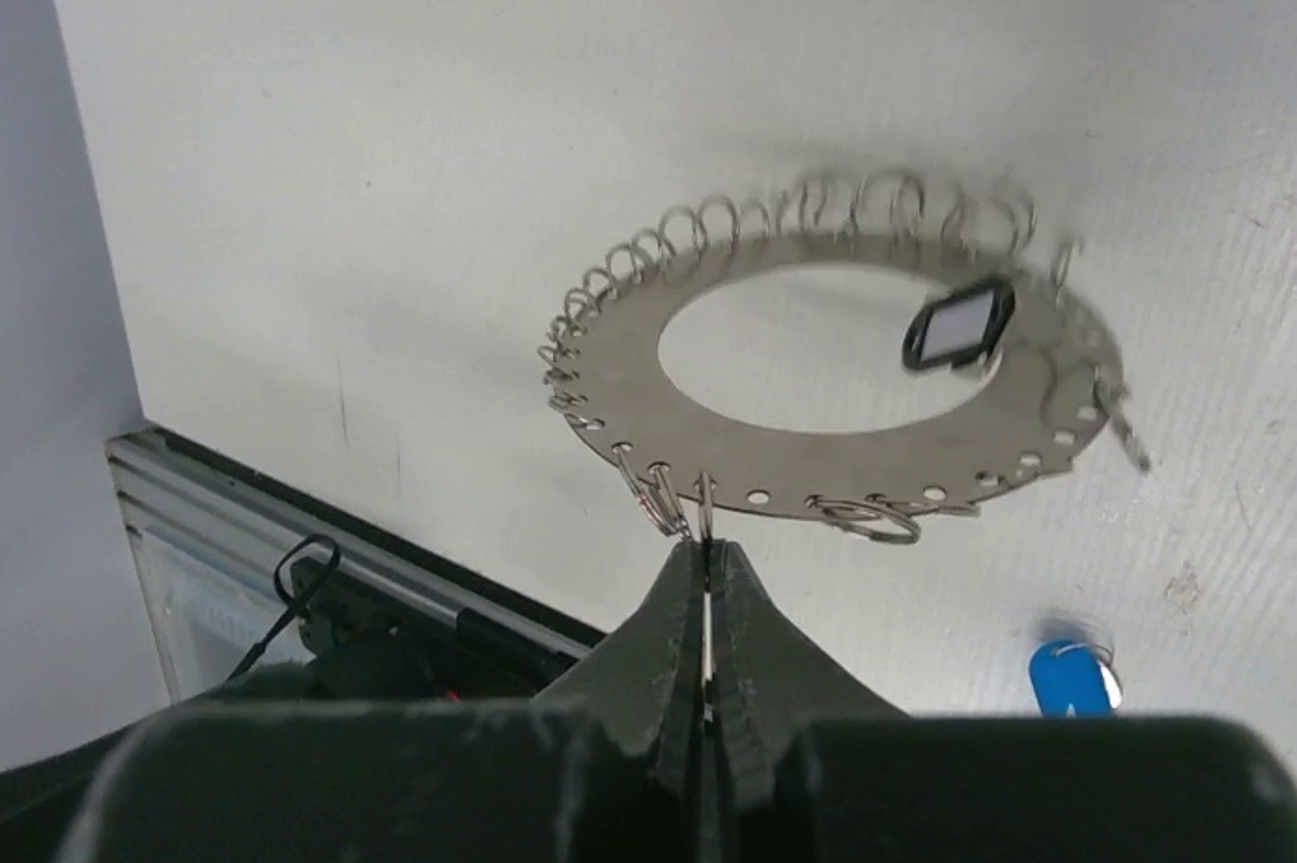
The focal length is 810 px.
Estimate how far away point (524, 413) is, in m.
0.364
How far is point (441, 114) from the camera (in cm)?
33.1
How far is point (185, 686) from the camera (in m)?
0.656
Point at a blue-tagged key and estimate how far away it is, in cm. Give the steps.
Position in the image: (1062, 667)
Endpoints: (1036, 691), (1104, 672)
Apparent size = sqrt((1104 - 1036)^2 + (691 - 672)^2) = 71 px
True size ≈ 2.3 cm
Distance from the camera = focal length * true size / apparent size = 810 * 2.3 / 71 = 26.2 cm
